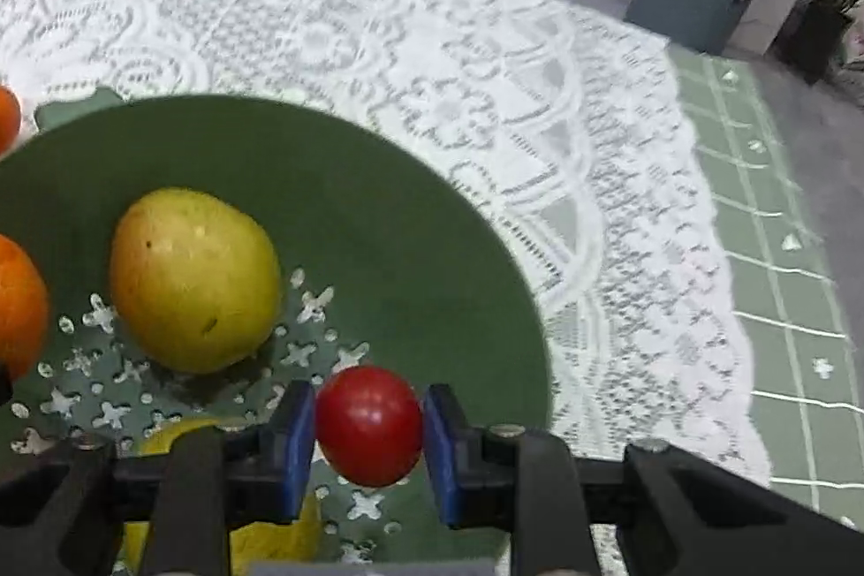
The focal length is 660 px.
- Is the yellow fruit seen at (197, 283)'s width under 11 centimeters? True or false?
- True
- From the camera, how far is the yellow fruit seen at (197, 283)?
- 21.7 centimeters
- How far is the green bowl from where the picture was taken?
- 25.1 centimeters
